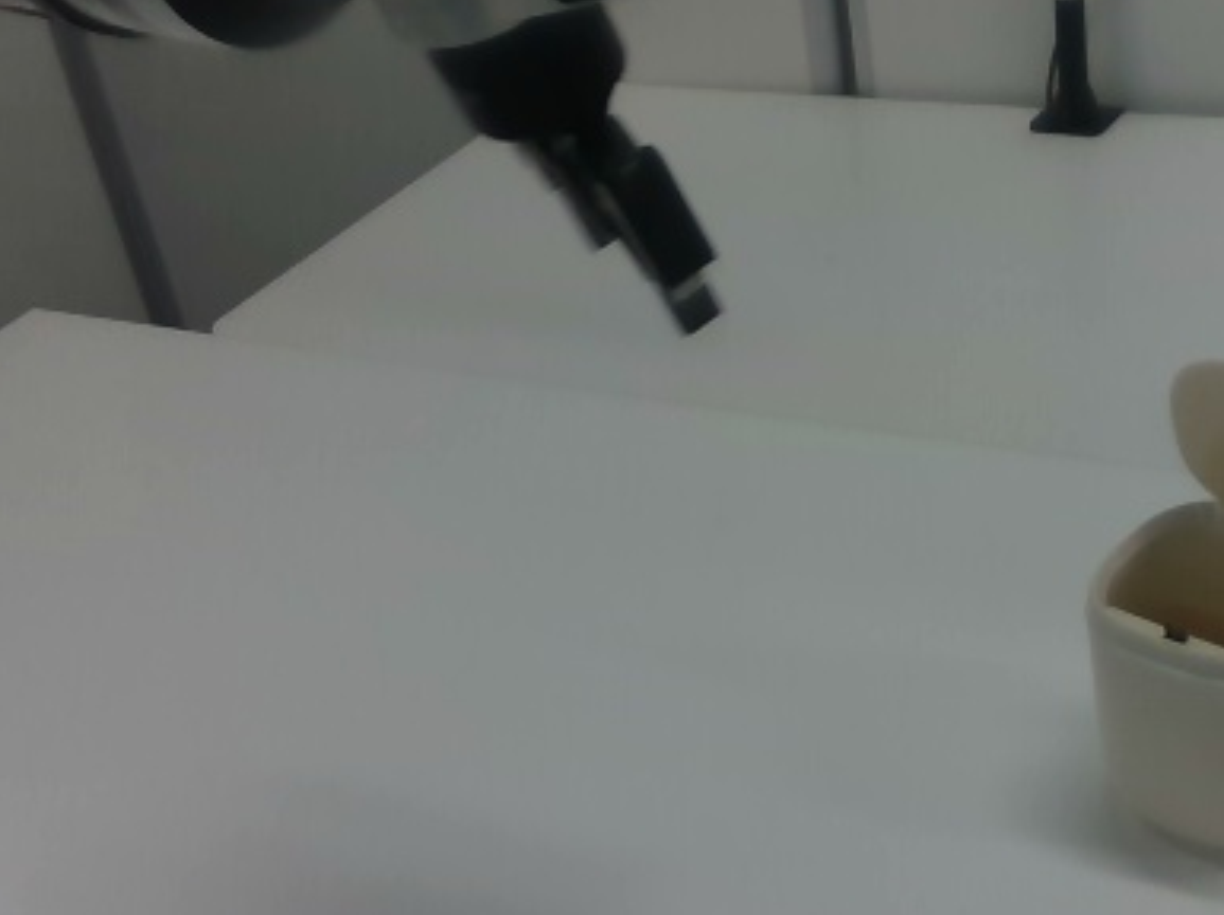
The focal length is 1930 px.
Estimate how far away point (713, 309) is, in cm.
85.4
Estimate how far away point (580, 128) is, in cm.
79.2
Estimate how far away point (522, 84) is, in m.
0.772
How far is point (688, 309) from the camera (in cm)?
84.6
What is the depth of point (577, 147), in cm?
79.9
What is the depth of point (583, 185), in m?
0.821
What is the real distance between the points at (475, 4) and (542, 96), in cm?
5.3
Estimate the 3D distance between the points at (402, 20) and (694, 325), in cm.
18.4
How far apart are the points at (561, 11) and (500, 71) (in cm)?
3.4
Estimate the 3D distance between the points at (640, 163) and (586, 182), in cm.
4.7
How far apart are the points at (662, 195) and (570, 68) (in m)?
0.062
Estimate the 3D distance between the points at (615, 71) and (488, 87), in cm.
5.4
